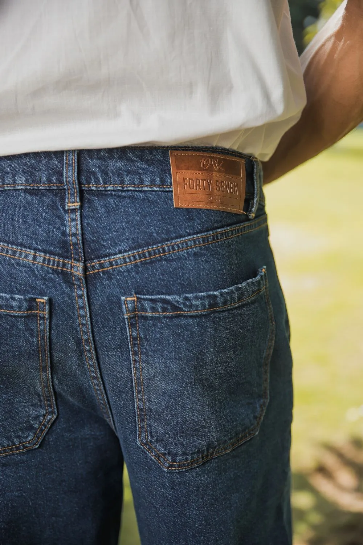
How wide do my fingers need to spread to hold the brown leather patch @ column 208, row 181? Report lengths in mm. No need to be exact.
71

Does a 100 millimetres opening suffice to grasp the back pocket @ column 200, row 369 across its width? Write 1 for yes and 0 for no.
0

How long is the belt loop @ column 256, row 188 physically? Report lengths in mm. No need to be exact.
59

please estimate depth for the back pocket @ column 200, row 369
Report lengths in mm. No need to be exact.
739

